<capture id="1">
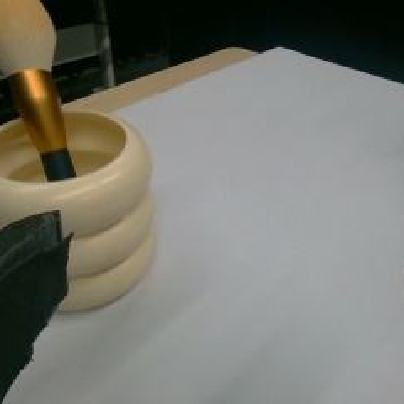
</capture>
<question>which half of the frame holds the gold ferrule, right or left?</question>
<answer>Left</answer>
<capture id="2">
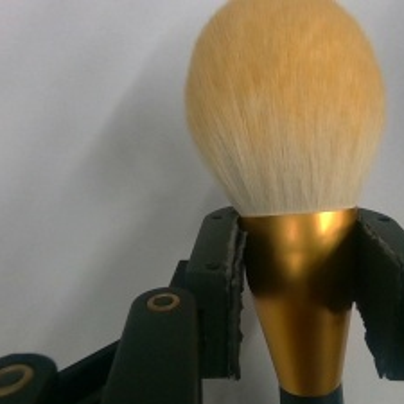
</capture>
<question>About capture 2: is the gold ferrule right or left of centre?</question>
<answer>Right</answer>
